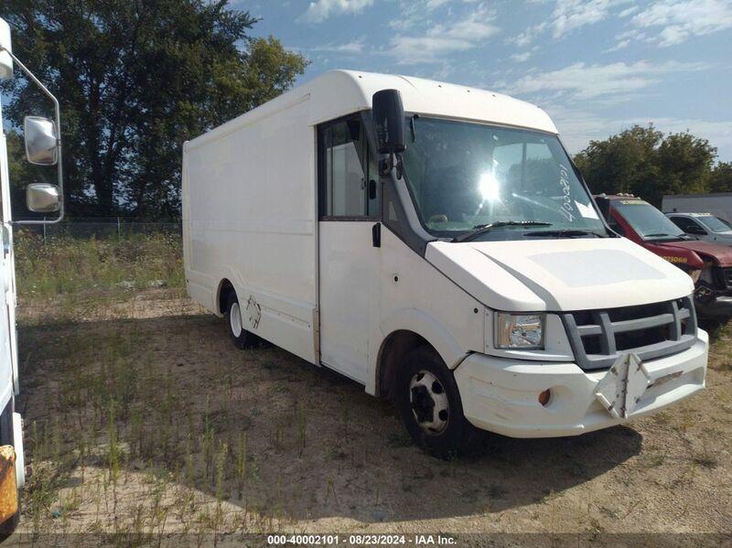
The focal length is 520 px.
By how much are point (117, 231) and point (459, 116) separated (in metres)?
15.1

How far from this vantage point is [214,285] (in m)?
7.63

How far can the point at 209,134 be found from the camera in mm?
7332

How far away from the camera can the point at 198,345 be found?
7.46m

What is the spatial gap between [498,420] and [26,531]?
9.59ft

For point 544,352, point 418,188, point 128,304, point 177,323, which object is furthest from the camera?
point 128,304

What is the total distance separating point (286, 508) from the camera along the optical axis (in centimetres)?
339

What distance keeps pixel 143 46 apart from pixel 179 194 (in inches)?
268

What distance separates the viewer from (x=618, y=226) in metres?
7.86

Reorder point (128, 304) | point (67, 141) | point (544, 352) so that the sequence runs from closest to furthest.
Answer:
point (544, 352) < point (128, 304) < point (67, 141)

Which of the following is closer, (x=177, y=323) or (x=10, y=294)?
(x=10, y=294)

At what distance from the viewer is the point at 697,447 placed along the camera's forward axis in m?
4.24

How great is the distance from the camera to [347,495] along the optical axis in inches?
139

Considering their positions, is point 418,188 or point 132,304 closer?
point 418,188

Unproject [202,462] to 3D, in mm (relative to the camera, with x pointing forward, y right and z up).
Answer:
(3951, -1233, -1423)

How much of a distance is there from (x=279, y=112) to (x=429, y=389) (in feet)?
10.8

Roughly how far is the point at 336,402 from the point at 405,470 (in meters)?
1.51

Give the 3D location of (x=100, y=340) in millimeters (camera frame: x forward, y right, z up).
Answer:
(7691, -3906, -981)

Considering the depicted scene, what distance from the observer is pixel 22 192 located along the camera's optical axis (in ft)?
71.3

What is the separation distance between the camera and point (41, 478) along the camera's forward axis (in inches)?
145

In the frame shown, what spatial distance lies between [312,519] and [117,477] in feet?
4.98

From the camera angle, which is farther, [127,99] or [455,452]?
[127,99]

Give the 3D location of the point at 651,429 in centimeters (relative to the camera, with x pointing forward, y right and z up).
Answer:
(455, 248, -135)
